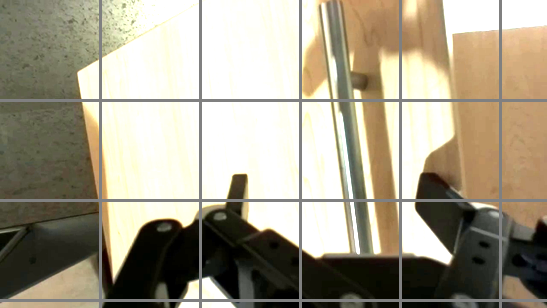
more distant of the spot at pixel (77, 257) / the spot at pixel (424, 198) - The spot at pixel (77, 257)
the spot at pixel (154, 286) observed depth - 0.081 metres
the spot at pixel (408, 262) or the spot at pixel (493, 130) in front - The spot at pixel (408, 262)
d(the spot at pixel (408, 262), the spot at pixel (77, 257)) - 0.788 metres
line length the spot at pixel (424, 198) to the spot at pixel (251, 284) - 0.099 metres
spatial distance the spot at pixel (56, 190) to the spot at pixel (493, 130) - 0.836 metres
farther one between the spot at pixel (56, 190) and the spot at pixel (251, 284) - The spot at pixel (56, 190)
